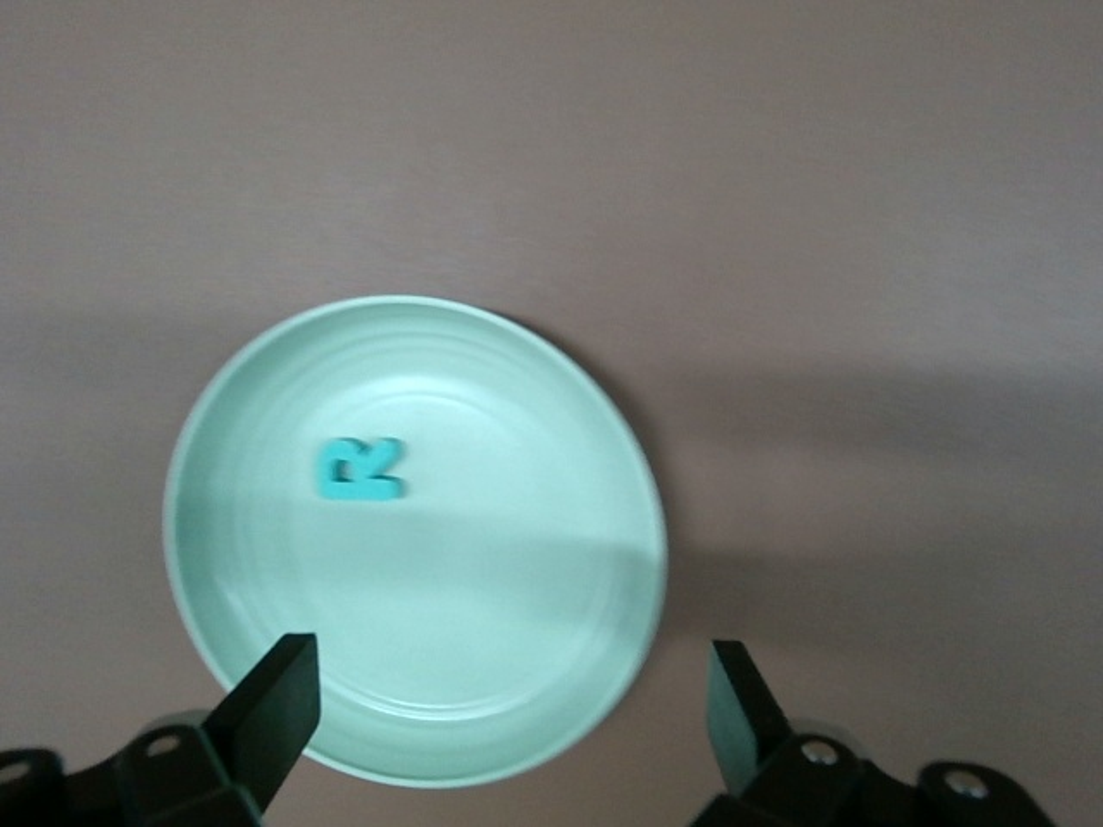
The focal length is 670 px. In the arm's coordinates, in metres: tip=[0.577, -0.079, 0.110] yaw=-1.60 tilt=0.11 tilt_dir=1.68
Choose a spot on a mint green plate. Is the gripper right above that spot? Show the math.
Mint green plate: pixel (404, 483)
Spot straight below the gripper: (560, 544)
Error right in the image: about -0.065 m
Error up in the image: about 0.025 m
Image right, in the arm's axes = (cos(yaw), sin(yaw)) = (cos(-1.60), sin(-1.60)) = (-0.029, -1.000)
Image up, in the arm's axes = (-sin(yaw), cos(yaw)) = (1.000, -0.029)
Move = error right * image right + error up * image up = -0.065 * (-0.029, -1.000) + 0.025 * (1.000, -0.029) = (0.027, 0.064) m
New position = tip + move = (0.577, -0.079) + (0.027, 0.064) = (0.604, -0.015) m
Distance to move = sqrt(0.027^2 + 0.064^2) = 0.069 m
Lined up (within 0.02 m)? 0.069 >= 0.02, so no
